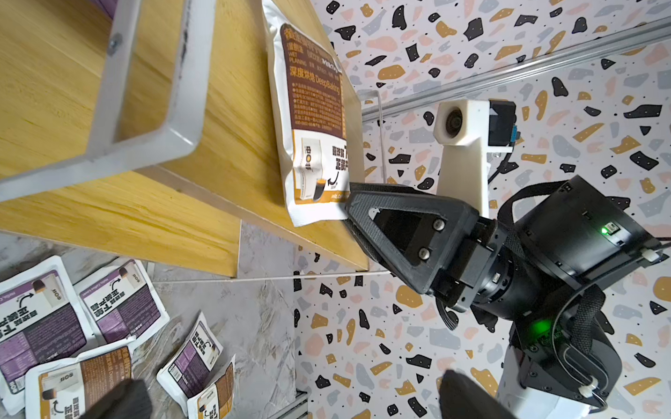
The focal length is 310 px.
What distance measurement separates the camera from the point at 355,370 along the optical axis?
84.1cm

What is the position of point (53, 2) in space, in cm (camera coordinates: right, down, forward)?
(-22.1, -15.3, 22.1)

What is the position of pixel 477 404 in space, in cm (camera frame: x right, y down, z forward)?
(3.4, 4.5, 8.2)

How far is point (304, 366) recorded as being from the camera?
0.876 m

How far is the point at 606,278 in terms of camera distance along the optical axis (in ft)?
0.818

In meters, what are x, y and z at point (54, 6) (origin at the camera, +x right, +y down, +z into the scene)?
(-0.220, -0.149, 0.221)

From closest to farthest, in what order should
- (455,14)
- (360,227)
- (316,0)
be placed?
(360,227), (316,0), (455,14)

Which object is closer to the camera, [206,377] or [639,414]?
[206,377]

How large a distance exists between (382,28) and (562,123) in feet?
1.527

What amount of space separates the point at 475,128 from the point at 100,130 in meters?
0.220

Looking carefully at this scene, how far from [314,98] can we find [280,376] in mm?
722

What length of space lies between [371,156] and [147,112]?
86.4 centimetres

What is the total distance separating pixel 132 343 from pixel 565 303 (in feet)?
1.584

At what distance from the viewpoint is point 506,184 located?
814mm

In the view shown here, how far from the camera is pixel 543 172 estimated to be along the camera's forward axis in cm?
79.9

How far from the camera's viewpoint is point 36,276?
30.2 centimetres

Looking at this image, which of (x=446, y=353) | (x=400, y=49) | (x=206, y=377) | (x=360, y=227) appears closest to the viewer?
(x=360, y=227)

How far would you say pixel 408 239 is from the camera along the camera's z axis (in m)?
0.233

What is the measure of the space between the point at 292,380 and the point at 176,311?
42.8 cm

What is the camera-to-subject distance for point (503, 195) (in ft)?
2.669

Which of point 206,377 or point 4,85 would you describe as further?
point 206,377

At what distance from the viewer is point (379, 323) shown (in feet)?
2.791

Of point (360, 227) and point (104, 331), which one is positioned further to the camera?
point (104, 331)
